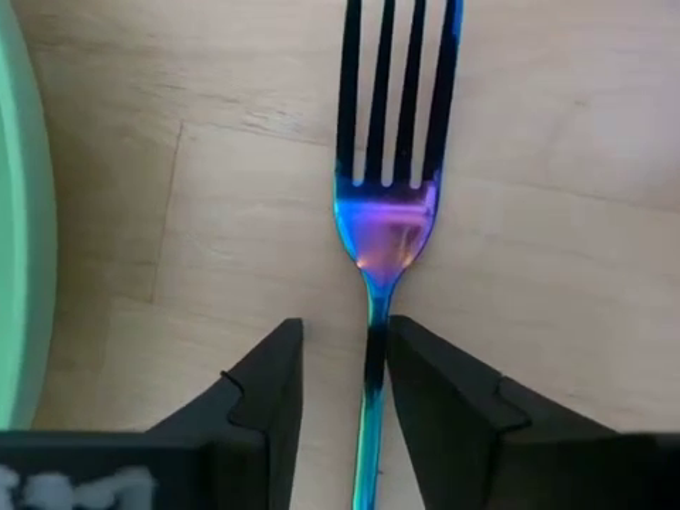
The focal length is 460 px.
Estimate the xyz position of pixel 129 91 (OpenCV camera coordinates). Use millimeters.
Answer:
(-55, -43, 114)

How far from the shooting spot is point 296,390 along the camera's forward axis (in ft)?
0.274

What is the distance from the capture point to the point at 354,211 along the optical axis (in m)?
0.102

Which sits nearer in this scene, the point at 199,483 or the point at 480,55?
the point at 199,483

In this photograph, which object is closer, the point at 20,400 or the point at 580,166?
the point at 20,400

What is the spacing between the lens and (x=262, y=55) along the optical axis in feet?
0.362

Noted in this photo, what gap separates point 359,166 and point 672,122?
6.7 cm

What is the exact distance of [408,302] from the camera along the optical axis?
11.1 centimetres

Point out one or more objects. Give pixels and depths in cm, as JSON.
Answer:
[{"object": "fork", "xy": [388, 227], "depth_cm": 10.2}]

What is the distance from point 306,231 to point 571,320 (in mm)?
65

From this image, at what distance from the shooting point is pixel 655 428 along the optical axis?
0.108 m

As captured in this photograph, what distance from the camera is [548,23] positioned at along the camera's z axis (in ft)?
0.342

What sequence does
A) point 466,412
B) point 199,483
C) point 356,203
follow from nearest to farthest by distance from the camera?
point 199,483, point 466,412, point 356,203

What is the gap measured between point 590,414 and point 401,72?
89mm

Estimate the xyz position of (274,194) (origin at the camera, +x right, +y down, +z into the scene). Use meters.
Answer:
(-0.017, -0.015, 0.112)

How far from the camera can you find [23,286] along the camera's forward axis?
2.97 inches

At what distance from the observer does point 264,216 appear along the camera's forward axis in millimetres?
113

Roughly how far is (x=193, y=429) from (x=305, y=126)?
3.04 inches
